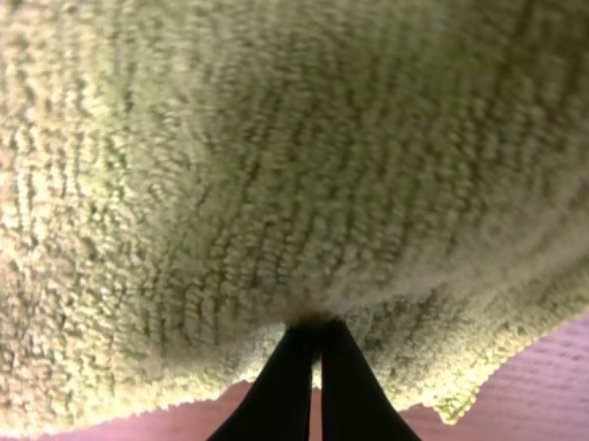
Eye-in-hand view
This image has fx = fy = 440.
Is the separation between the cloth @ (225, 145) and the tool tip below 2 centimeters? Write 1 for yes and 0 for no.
0
